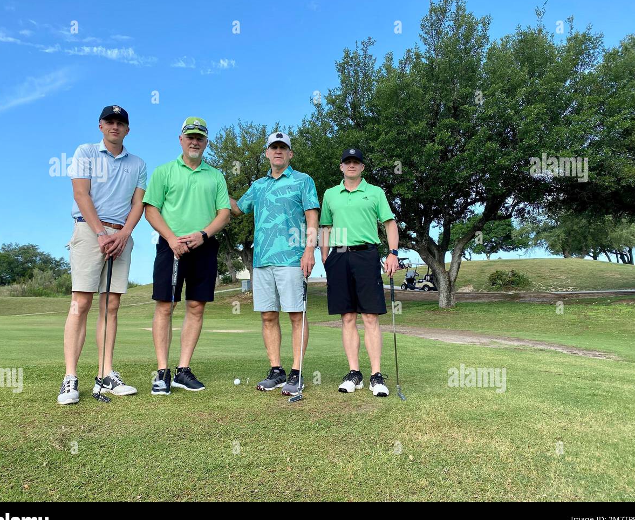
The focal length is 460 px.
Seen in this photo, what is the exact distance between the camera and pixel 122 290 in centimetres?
486

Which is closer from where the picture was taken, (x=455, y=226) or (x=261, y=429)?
(x=261, y=429)

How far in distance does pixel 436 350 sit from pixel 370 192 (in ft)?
17.5

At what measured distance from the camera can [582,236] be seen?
2301 inches

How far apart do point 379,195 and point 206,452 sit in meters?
3.58

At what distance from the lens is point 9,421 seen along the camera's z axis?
3.64m

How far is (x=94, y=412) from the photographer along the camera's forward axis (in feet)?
13.0

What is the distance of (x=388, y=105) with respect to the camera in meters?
24.2

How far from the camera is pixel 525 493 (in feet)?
9.57

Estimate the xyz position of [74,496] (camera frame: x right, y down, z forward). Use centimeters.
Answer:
(-144, 140, 268)

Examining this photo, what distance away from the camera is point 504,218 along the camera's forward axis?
2911cm

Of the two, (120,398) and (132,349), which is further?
(132,349)

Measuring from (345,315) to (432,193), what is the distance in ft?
65.9

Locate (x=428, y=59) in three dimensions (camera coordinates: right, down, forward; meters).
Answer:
(6.08, -11.00, 25.00)

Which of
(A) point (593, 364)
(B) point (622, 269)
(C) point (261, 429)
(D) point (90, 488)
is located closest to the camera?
(D) point (90, 488)

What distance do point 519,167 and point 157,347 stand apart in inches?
927

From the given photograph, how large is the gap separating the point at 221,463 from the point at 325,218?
10.6 feet

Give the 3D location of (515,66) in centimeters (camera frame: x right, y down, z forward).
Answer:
(1056, -1034, 2436)

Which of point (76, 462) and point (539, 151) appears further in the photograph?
point (539, 151)

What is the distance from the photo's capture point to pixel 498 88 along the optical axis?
74.2ft

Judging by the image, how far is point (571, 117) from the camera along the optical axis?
23.0 metres

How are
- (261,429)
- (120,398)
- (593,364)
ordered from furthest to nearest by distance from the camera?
(593,364)
(120,398)
(261,429)

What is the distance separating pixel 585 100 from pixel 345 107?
12.6 m
